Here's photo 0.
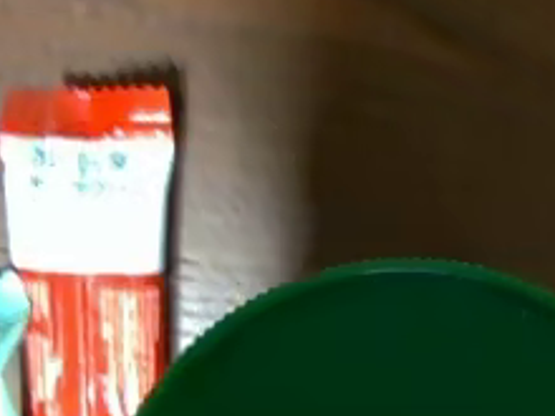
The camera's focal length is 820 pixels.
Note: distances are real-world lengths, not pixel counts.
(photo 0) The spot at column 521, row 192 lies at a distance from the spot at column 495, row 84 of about 23 mm.
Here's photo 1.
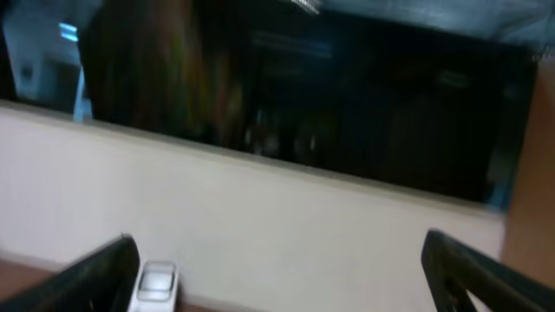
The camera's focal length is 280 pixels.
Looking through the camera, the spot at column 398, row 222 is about 673 mm away.
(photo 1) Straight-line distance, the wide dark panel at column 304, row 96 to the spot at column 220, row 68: 201 mm.
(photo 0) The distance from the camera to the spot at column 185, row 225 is 169 mm.
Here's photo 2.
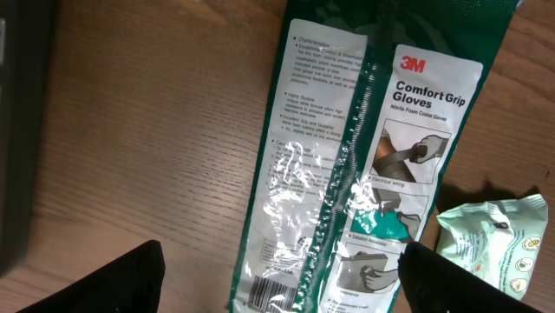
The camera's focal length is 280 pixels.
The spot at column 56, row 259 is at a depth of 248 mm.
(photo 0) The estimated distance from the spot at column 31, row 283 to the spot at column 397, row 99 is 79 mm.
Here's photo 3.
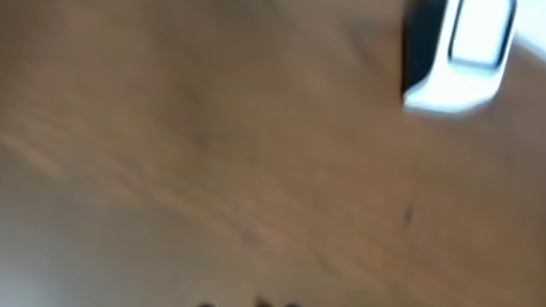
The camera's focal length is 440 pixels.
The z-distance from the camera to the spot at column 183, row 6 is 399 mm.
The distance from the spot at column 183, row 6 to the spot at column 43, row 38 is 125 mm.
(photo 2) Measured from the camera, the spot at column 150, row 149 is 215 mm away.
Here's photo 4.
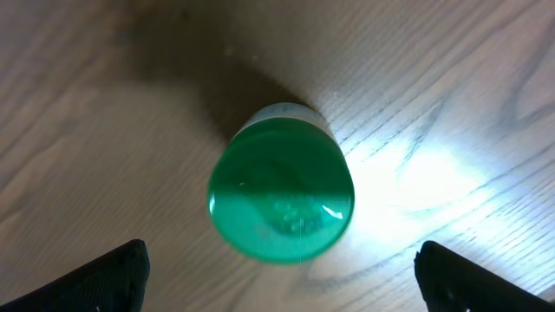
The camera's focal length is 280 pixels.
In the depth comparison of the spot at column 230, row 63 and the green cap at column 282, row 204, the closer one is the green cap at column 282, row 204.
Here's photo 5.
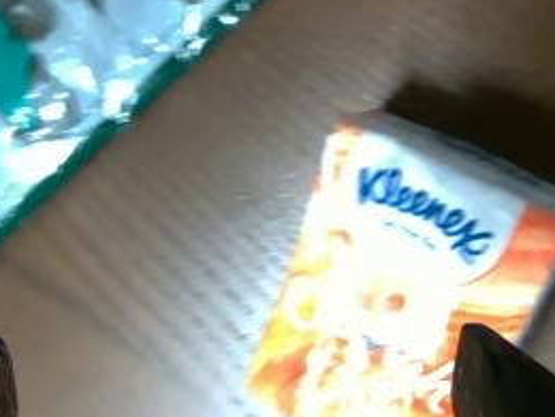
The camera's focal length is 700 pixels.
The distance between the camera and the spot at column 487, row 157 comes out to 155 mm.
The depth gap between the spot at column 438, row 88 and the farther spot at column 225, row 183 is 29 mm.
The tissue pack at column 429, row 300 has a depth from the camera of 143 mm.
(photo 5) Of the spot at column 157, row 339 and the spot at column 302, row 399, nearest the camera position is the spot at column 302, row 399.
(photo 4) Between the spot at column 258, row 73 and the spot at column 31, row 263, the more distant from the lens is the spot at column 31, row 263.
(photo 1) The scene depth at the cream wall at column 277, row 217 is 686 mm.
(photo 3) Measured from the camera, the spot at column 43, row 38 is 348 mm away.
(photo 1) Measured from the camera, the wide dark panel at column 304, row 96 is 636 mm away.
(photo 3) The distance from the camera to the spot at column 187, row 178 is 380 mm.
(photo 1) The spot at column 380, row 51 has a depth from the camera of 604 mm.
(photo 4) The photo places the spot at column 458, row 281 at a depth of 71 mm.
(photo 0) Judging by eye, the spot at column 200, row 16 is 163 mm from the camera.
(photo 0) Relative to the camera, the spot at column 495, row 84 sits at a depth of 162 mm.
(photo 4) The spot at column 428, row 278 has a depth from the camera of 87 mm.
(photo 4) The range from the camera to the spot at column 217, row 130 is 201 mm.
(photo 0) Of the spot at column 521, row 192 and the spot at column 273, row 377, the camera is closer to the spot at column 273, row 377.
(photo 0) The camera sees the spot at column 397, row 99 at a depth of 164 mm.
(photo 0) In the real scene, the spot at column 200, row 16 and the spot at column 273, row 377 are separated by 100 mm, point to point.
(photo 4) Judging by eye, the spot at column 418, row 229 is 217 mm from the camera.
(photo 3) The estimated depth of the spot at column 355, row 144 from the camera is 453 mm.
